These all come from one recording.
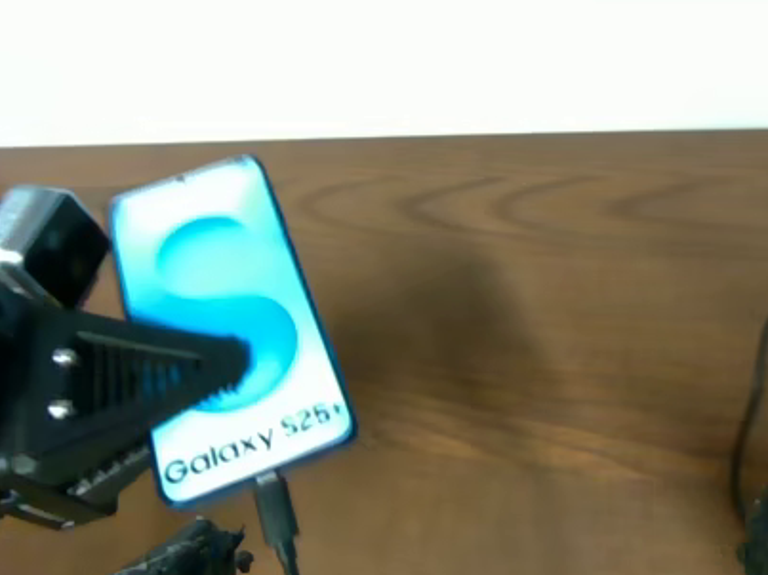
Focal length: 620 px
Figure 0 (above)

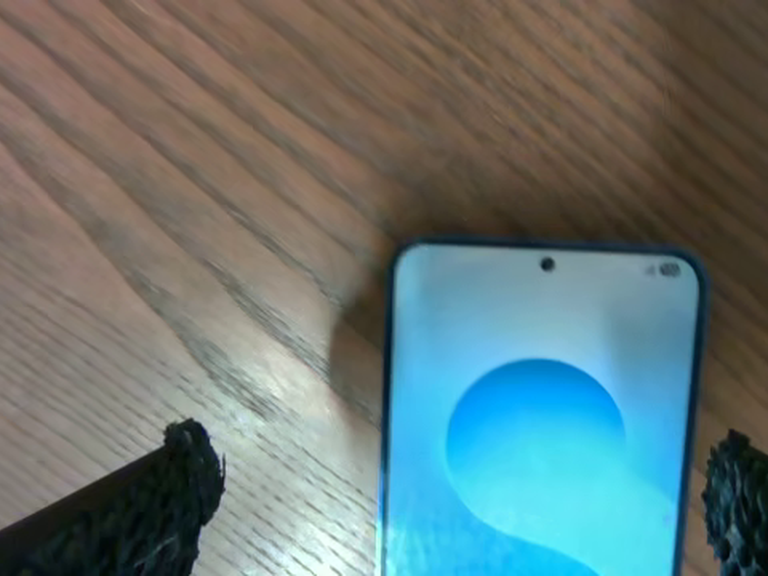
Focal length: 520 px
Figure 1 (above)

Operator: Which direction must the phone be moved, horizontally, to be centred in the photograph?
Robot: Left.
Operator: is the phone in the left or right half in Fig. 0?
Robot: Left.
